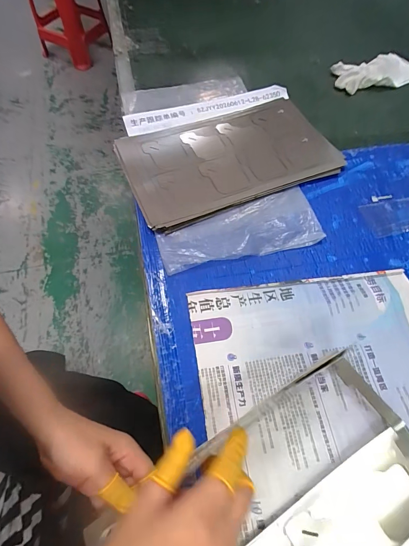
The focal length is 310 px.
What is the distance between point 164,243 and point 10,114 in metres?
1.927

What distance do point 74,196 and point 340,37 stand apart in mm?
1204

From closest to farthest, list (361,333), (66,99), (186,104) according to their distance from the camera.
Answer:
(361,333), (186,104), (66,99)

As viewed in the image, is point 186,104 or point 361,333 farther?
point 186,104

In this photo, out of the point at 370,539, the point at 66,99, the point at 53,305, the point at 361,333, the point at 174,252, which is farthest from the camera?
the point at 66,99

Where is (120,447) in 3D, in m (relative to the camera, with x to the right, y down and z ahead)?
(-0.078, 0.164, 0.278)

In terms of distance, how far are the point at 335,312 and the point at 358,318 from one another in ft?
0.090

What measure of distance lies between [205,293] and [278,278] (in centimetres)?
9.4

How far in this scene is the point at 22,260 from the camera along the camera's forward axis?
130.2cm

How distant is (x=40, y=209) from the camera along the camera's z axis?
4.686 feet

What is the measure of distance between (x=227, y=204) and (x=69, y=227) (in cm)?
115.6

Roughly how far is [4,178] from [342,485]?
179.8 centimetres

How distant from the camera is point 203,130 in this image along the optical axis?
504mm

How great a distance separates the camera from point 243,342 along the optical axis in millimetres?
337

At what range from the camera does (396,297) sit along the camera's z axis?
1.188ft

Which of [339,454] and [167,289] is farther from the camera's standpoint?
[167,289]

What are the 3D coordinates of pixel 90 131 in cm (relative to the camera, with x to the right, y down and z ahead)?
(-61.8, -75.6, 172.5)

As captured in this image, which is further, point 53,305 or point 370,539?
point 53,305

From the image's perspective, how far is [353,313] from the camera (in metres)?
0.354

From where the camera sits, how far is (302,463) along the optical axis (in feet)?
0.928

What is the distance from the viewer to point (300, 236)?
410 millimetres

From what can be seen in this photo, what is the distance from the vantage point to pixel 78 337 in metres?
1.147

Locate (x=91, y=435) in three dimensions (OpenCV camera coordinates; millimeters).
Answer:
(-103, 149, 271)
